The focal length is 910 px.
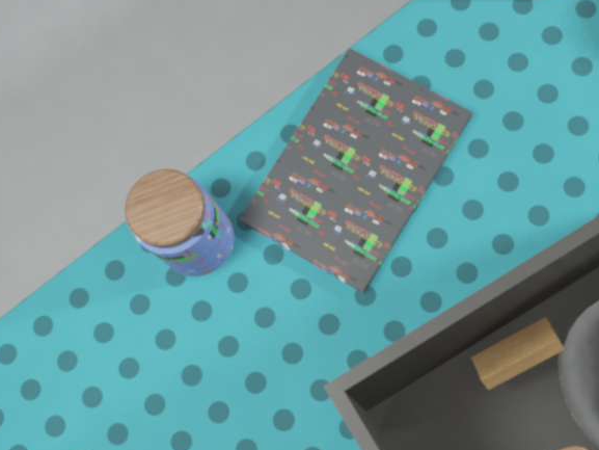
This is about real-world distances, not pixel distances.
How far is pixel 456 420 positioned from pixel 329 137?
0.960ft

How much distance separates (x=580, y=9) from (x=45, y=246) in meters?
1.052

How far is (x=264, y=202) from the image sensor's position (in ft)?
2.864

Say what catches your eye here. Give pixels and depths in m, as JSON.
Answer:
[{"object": "book", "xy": [356, 168], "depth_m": 0.869}, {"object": "block", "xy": [517, 353], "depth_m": 0.748}]

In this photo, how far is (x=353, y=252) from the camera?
0.847 m

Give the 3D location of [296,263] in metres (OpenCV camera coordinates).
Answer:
(-0.003, 0.037, 0.865)

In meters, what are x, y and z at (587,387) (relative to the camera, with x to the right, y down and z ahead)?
(0.248, 0.139, 0.769)

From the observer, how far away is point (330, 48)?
1635 millimetres

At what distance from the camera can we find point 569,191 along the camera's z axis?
84.6cm

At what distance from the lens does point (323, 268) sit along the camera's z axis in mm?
859

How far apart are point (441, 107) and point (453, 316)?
316 mm

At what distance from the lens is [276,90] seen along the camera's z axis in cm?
162.8

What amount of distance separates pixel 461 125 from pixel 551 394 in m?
0.265

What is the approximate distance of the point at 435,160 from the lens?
860 millimetres

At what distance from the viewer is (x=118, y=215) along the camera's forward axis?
1.608m
